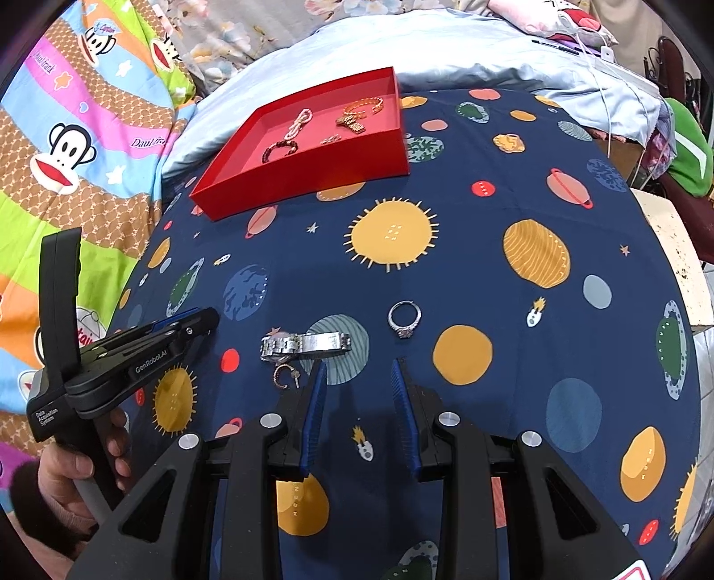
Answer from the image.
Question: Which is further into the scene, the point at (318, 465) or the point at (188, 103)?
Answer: The point at (188, 103) is further.

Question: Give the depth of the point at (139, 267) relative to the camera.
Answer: It's roughly 33.6 centimetres from the lens.

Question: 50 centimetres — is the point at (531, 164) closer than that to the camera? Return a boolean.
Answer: True

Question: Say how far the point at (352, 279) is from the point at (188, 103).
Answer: ~102.0 centimetres

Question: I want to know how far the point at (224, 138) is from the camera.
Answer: Around 41.1 centimetres.

